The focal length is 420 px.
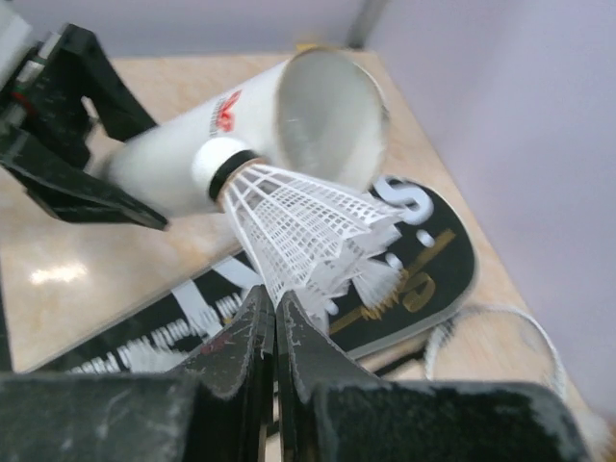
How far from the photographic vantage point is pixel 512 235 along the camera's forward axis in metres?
0.688

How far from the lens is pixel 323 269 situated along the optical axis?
5.27 inches

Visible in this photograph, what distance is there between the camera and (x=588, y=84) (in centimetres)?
55.1

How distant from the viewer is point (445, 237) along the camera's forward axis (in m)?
0.665

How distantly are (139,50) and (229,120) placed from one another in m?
0.656

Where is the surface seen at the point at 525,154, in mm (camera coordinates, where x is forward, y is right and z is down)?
(644, 327, -115)

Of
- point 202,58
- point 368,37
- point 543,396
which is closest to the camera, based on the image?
point 543,396

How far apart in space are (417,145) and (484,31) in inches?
8.18

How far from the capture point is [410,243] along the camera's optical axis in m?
0.643

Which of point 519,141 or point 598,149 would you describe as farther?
point 519,141

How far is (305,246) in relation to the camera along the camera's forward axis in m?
0.136

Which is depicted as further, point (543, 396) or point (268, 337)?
point (268, 337)

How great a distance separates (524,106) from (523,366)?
385 millimetres

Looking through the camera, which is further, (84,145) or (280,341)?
(84,145)

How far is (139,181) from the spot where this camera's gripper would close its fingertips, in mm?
162

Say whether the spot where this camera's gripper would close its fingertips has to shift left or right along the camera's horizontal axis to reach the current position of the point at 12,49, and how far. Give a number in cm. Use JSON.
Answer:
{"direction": "left", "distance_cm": 13.2}

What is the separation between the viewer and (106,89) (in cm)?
27.3

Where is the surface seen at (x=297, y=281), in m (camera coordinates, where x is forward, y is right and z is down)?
(0.134, -0.003, 0.016)

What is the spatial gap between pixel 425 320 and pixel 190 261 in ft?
1.085

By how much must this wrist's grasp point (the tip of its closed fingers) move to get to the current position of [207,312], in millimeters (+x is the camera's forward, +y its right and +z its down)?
(346, -109, 76)

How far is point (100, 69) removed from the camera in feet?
0.872

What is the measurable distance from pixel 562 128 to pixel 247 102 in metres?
0.565

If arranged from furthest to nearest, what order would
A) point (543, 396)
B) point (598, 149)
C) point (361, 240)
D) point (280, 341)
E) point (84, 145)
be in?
point (598, 149), point (84, 145), point (361, 240), point (280, 341), point (543, 396)

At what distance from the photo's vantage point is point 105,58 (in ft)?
0.884

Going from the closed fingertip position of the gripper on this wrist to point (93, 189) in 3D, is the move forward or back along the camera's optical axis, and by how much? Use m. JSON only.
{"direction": "forward", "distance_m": 0.121}

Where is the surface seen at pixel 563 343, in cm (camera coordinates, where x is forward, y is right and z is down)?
(65.1, 39.0, 17.2)

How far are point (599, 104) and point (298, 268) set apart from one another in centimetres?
58.1
